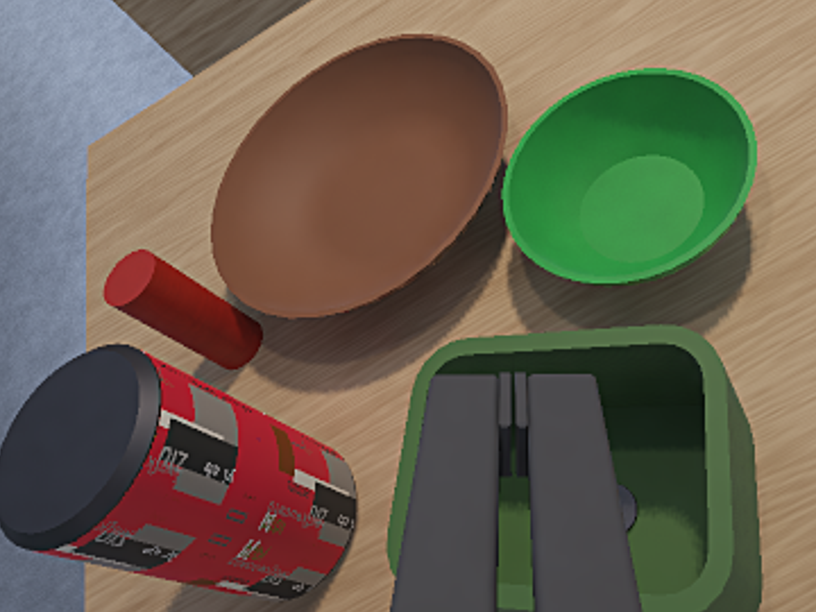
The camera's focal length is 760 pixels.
the can seen at (171, 481) ahead of fingertips along the gripper's pointing direction: 6 cm
jaw tips to the bowl seen at (631, 177) forward along the tool axis: 20 cm
jaw tips to the bowl seen at (359, 175) forward along the tool axis: 27 cm
